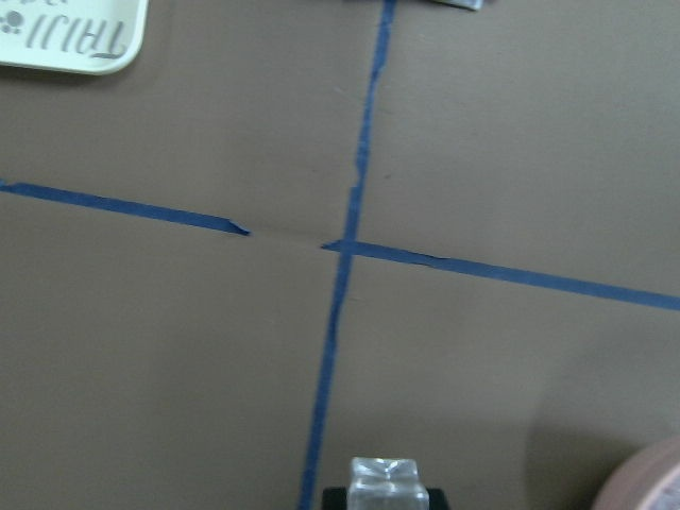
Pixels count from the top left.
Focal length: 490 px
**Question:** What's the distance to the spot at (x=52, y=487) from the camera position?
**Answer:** 355 millimetres

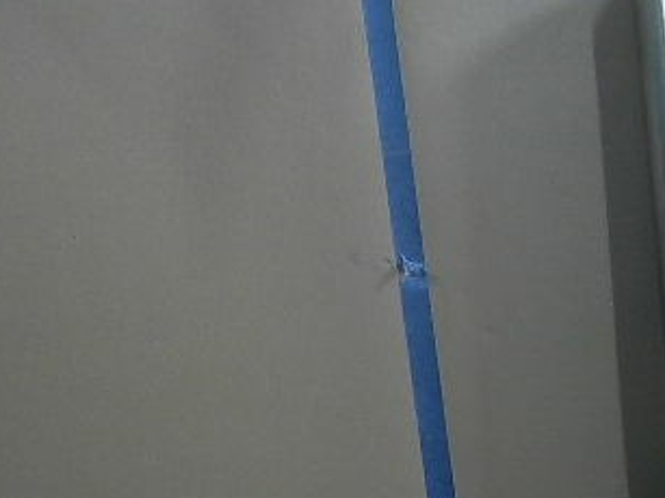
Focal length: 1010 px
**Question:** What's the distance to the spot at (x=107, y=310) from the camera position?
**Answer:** 352 millimetres

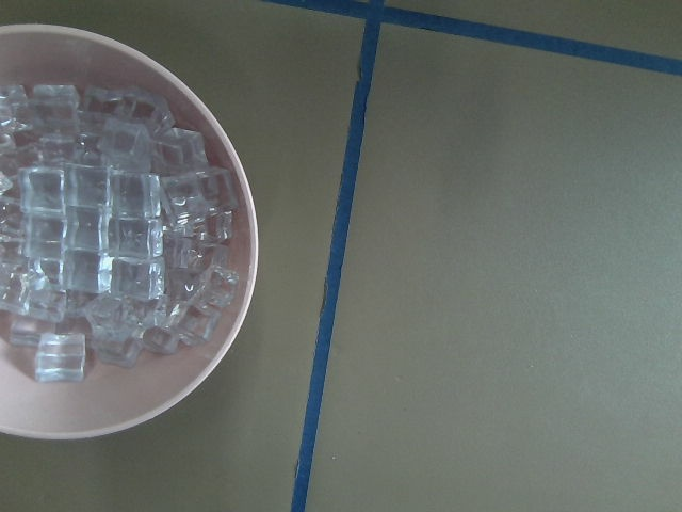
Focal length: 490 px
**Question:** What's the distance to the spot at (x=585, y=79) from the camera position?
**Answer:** 334 millimetres

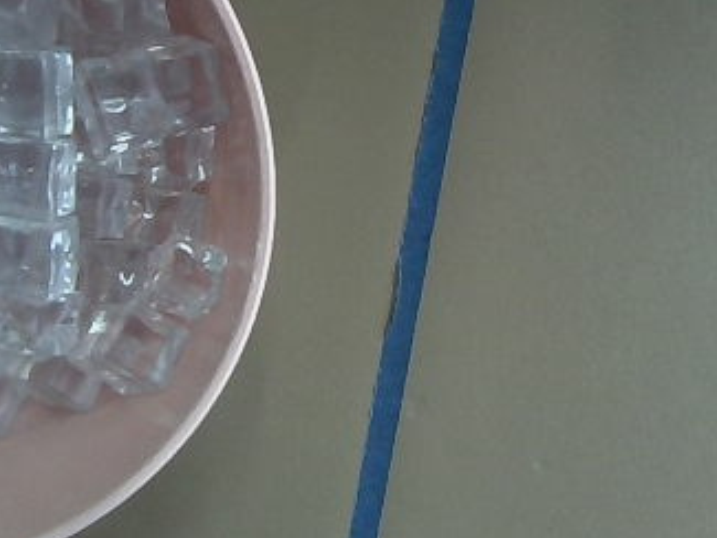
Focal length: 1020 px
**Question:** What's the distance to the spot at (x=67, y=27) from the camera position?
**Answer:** 286 millimetres

